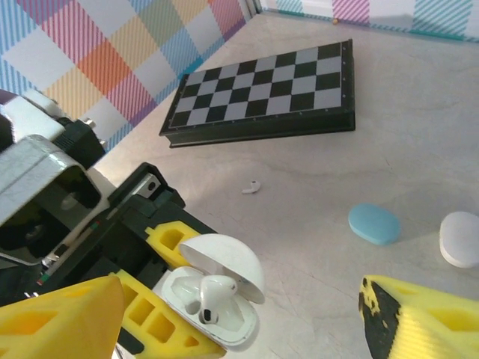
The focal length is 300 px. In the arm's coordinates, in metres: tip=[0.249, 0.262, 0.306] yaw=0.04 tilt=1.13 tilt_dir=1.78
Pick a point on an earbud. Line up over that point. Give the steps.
Earbud: at (217, 288)
Going straight down, the gripper lands: below the image
Gap right in the image ≈ -0.021 m
Gap up in the image ≈ 0.011 m
Image right, in the arm's axes = (cos(yaw), sin(yaw)) = (cos(0.04), sin(0.04)) = (0.999, 0.040)
Image up, in the arm's axes = (-sin(yaw), cos(yaw)) = (-0.040, 0.999)
Move = gap right × image right + gap up × image up = -0.021 × (0.999, 0.040) + 0.011 × (-0.040, 0.999) = (-0.021, 0.010) m
Target = tip + move = (0.249, 0.262) + (-0.021, 0.010) = (0.228, 0.272) m
Distance to move = √((-0.021)² + 0.010²) = 0.023 m
Lined up to begin with (within 0.02 m)? 0.023 ≥ 0.02, so no
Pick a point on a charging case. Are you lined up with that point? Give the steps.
Charging case: at (212, 253)
Going straight down, the gripper lands: below the image
Gap right in the image ≈ -0.020 m
Gap up in the image ≈ 0.023 m
Image right, in the arm's axes = (cos(yaw), sin(yaw)) = (cos(0.04), sin(0.04)) = (0.999, 0.040)
Image up, in the arm's axes = (-sin(yaw), cos(yaw)) = (-0.040, 0.999)
Move = gap right × image right + gap up × image up = -0.020 × (0.999, 0.040) + 0.023 × (-0.040, 0.999) = (-0.021, 0.022) m
Target = tip + move = (0.249, 0.262) + (-0.021, 0.022) = (0.228, 0.284) m
Distance to move = √((-0.021)² + 0.022²) = 0.030 m
Lined up (within 0.02 m)? 0.030 ≥ 0.02, so no
